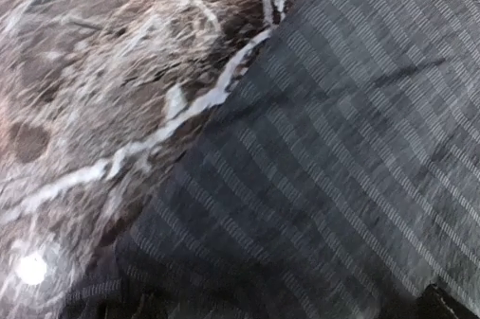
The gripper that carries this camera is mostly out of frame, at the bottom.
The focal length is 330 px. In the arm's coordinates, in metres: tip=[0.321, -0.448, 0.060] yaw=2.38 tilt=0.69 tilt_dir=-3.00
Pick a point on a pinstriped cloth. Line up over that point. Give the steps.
Pinstriped cloth: at (362, 173)
Going straight down, the gripper lands at: (277, 297)
Gap right in the image ≈ 0.029 m
Gap up in the image ≈ 0.042 m
Image right, in the arm's axes = (cos(yaw), sin(yaw)) = (cos(2.38), sin(2.38)) = (-0.724, 0.690)
Image up, in the arm's axes = (-sin(yaw), cos(yaw)) = (-0.690, -0.724)
Move = gap right × image right + gap up × image up = 0.029 × (-0.724, 0.690) + 0.042 × (-0.690, -0.724) = (-0.050, -0.010) m
New position = tip + move = (0.321, -0.448) + (-0.050, -0.010) = (0.271, -0.458) m
Length of the move = √((-0.050)² + (-0.010)²) = 0.051 m
Lined up to begin with (within 0.02 m)? 0.051 ≥ 0.02, so no
